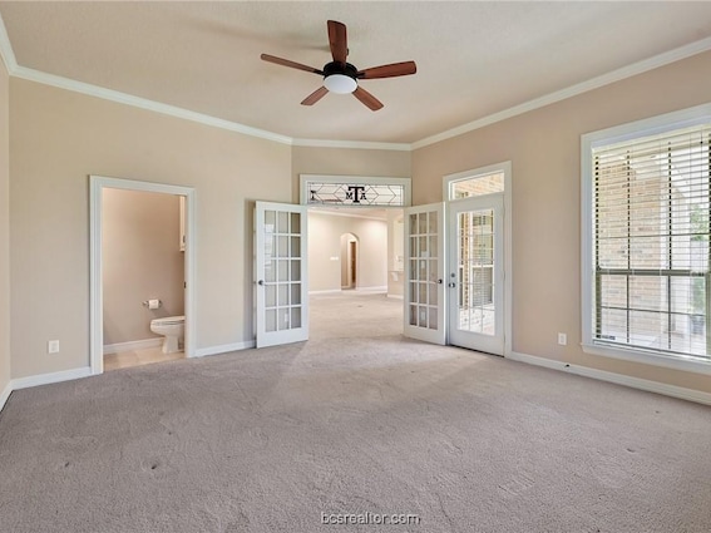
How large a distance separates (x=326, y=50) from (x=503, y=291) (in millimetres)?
3251

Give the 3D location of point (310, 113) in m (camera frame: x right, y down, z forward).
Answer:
(-0.54, -1.86, 4.48)

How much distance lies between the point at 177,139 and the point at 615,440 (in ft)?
16.9

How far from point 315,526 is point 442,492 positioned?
667 mm

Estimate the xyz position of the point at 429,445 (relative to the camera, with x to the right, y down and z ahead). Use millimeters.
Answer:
(482, 1160, 2355)

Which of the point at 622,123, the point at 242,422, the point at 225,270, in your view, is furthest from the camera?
the point at 225,270

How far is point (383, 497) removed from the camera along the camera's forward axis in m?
1.86

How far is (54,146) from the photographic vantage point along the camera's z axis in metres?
3.70

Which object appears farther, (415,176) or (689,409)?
(415,176)

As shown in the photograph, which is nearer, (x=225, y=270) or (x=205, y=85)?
(x=205, y=85)

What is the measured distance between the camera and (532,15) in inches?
103

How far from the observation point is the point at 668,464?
2085mm

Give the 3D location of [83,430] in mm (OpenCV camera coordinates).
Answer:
(-1913, 1158, 2668)

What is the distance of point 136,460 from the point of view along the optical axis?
2.25 meters

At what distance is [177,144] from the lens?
4485 mm

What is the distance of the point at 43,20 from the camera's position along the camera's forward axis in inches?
112

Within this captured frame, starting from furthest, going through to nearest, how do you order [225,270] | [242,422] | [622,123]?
[225,270]
[622,123]
[242,422]

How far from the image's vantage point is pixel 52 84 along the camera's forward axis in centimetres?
369

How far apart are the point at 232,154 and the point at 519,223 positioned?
3766 mm

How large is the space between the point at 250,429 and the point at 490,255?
3429mm

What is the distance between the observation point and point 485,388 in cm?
339

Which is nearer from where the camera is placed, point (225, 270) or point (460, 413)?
point (460, 413)

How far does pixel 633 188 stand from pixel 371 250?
11.2m
